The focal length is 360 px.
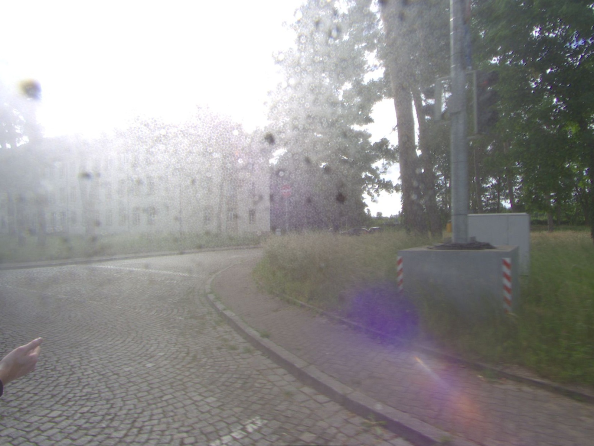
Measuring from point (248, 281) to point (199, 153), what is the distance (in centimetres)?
3700

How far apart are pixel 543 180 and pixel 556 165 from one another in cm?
99

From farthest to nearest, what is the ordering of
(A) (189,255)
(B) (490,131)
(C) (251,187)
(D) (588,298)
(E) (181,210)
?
(C) (251,187) > (E) (181,210) > (A) (189,255) > (B) (490,131) > (D) (588,298)

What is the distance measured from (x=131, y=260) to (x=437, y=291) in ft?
55.1

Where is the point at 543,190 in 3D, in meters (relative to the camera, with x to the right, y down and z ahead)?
(10.39, -1.31, 15.00)

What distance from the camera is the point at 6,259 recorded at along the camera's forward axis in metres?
17.4

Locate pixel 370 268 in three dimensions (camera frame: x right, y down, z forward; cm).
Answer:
(106, 63, 518)

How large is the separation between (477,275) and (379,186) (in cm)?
1731

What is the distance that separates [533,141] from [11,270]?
20.5 m

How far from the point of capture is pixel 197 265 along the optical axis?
1547cm

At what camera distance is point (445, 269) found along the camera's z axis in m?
4.67

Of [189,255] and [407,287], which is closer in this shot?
[407,287]

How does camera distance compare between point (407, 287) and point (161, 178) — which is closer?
point (407, 287)

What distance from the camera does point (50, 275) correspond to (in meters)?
12.5

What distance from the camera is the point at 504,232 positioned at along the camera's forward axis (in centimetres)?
666

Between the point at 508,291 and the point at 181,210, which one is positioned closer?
the point at 508,291

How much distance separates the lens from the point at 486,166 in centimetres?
1533

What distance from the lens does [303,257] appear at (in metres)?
8.45

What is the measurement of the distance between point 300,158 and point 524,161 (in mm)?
10478

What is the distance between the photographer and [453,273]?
4587 millimetres

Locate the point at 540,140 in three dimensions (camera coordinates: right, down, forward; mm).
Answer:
(10097, -3278, 14815)

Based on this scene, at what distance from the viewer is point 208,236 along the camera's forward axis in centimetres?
2960

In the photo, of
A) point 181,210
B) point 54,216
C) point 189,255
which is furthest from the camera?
point 54,216
